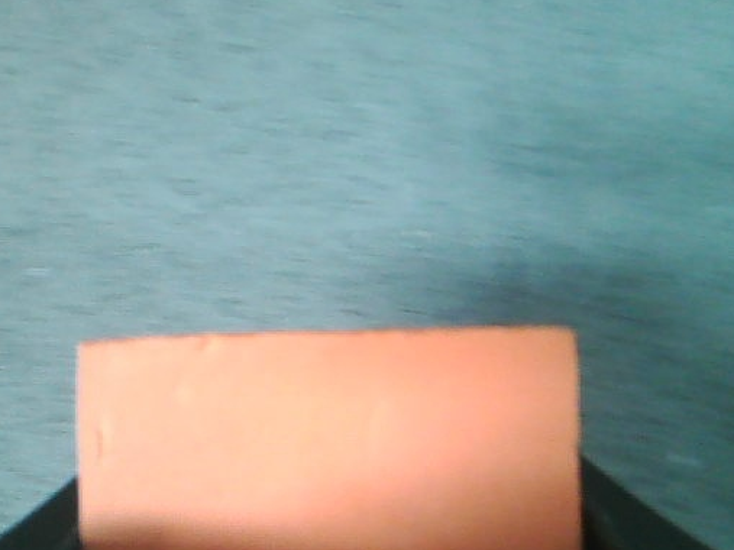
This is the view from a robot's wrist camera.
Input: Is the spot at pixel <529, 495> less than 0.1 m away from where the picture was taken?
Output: yes
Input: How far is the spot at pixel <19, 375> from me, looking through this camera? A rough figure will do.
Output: The camera is 0.25 m from the spot at pixel <19, 375>.
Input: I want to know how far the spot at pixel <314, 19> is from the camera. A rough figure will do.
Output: Estimated at 0.26 m.
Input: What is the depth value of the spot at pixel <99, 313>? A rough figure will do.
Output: 0.25 m.
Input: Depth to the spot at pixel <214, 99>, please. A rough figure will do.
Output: About 0.26 m from the camera.
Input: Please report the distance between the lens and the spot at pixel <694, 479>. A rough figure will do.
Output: Maybe 0.21 m.
